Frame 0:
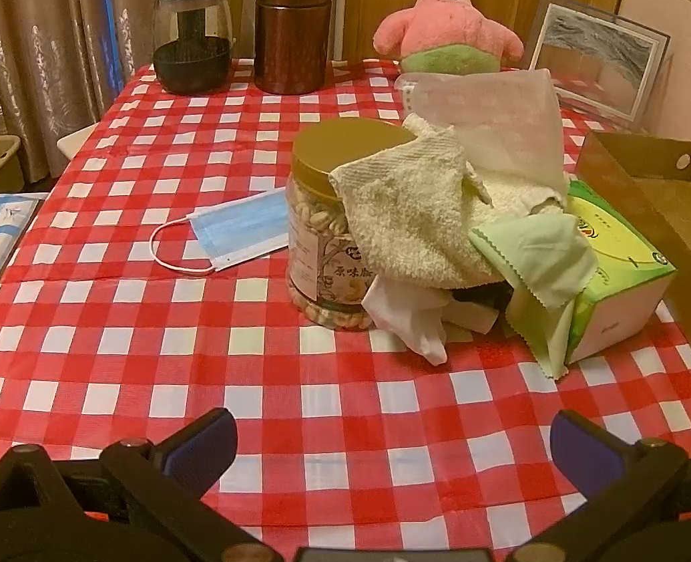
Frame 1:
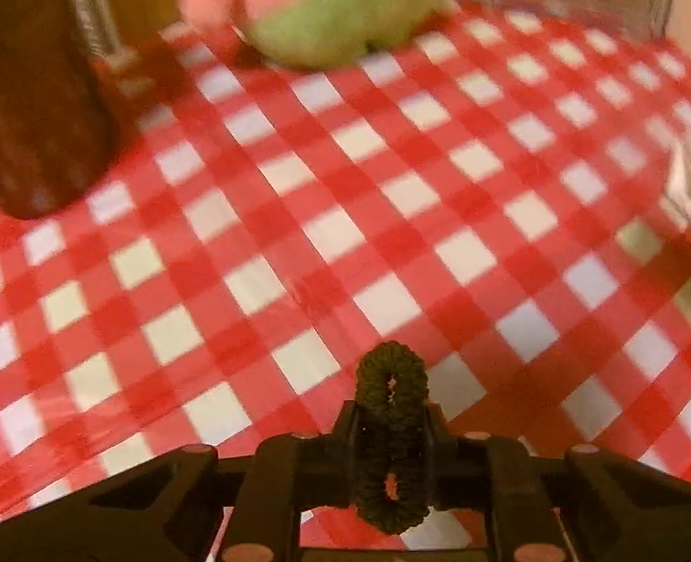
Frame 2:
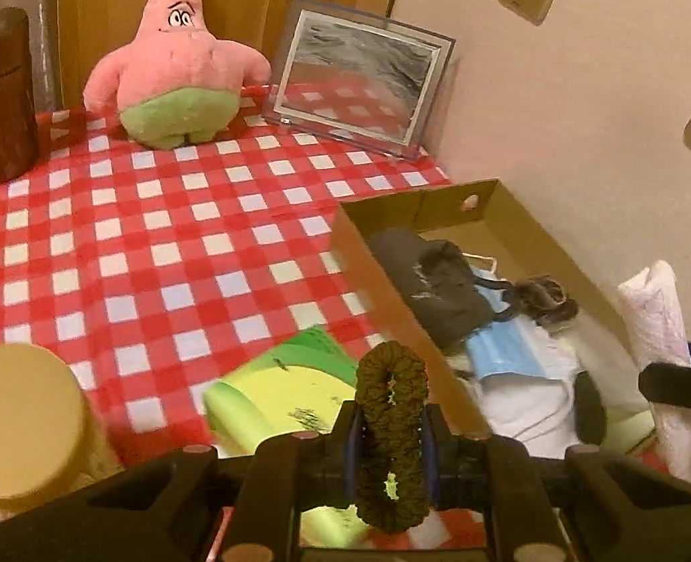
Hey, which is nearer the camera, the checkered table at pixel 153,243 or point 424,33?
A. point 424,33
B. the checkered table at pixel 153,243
B. the checkered table at pixel 153,243
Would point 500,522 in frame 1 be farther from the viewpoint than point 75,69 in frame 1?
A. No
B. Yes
A. No
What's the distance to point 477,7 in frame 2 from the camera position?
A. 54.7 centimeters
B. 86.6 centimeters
A. 54.7 centimeters
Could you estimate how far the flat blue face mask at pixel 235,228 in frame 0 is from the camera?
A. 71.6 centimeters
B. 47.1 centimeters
B. 47.1 centimeters
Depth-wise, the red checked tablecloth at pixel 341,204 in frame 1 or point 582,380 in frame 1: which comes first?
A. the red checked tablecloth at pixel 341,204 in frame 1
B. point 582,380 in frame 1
B. point 582,380 in frame 1
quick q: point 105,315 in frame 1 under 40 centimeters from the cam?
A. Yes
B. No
A. Yes
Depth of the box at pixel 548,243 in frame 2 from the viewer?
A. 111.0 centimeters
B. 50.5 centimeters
B. 50.5 centimeters
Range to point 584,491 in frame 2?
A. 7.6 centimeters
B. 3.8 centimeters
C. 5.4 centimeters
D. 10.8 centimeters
A. 7.6 centimeters
